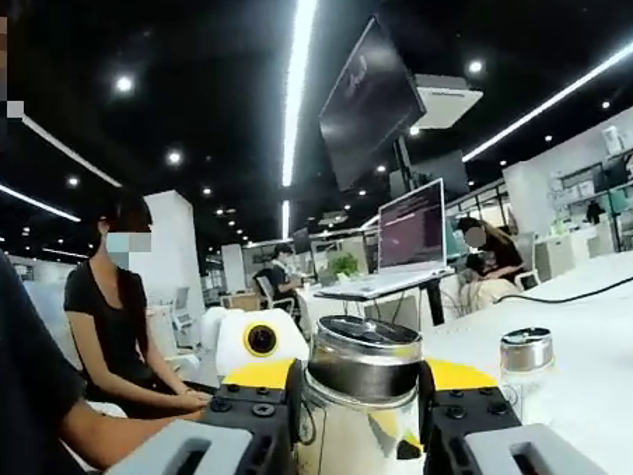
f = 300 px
<question>How far is the laptop located at (412, 229) to the steel lid located at (366, 359)? Reply in plain English.</question>
<answer>Roughly 79.3 cm.</answer>
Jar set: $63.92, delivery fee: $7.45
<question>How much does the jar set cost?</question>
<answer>$63.92</answer>
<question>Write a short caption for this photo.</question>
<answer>A robot gripper holds a metal-topped jar in an open office where people are sitting.</answer>
<question>What is the depth value of the bottle located at (352, 446)? Reply in plain English.</question>
<answer>That's 8.6 cm.</answer>
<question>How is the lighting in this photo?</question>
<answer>Bright strip lights and spotlights shine from a dark ceiling, lighting the room below.</answer>
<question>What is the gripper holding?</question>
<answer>A jar with a metal top</answer>
<question>Which one is closer up, the small steel-capped shaker located at (527, 362) or the steel lid located at (366, 359)? Reply in plain English.</question>
<answer>The steel lid sits closer.</answer>
<question>Along the viewing direction, how far away is point (553, 109)? Reply in plain English.</question>
<answer>Roughly 338.1 cm.</answer>
